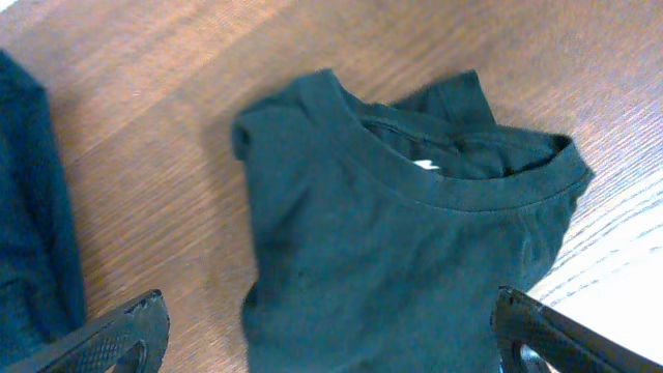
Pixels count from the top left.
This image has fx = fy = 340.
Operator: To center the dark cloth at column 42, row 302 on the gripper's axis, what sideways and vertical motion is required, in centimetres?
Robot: left by 17.0 centimetres / down by 7.5 centimetres
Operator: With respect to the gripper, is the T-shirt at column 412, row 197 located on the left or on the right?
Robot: right
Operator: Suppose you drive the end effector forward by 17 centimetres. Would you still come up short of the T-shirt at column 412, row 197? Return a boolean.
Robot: false
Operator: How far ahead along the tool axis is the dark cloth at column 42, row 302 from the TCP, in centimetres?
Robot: ~7.5 centimetres
